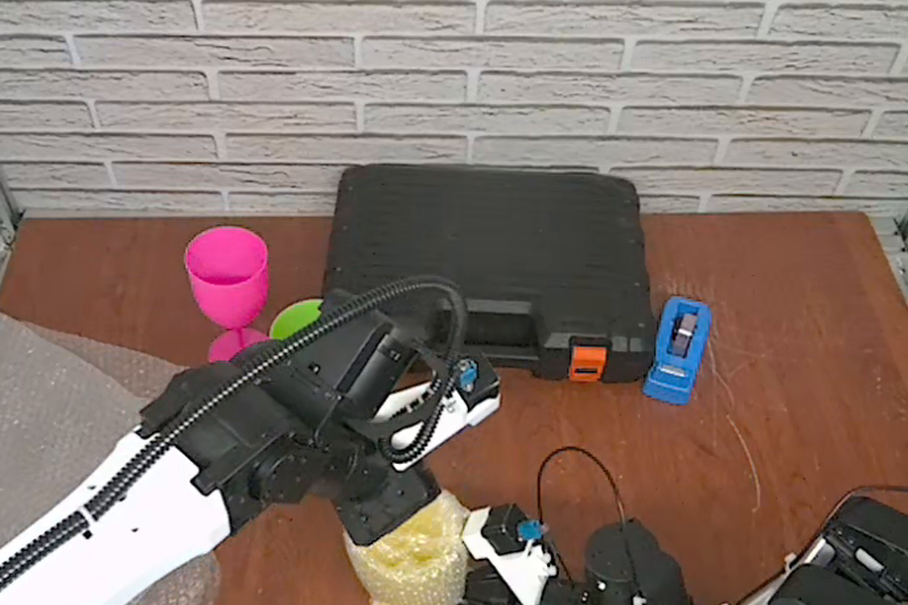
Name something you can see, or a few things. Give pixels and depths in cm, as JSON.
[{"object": "blue tape dispenser", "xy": [682, 332], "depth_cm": 105.6}]
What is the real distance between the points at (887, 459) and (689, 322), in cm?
25.0
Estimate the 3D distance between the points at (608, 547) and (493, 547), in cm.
9.3
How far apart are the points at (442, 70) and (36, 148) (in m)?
0.514
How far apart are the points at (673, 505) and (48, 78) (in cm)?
84.6
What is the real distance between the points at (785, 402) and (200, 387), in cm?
76.0
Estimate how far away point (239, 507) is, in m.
0.504
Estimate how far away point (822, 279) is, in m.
1.177
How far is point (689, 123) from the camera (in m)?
1.155
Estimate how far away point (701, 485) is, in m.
0.998
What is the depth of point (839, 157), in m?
1.197
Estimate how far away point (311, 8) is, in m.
1.039
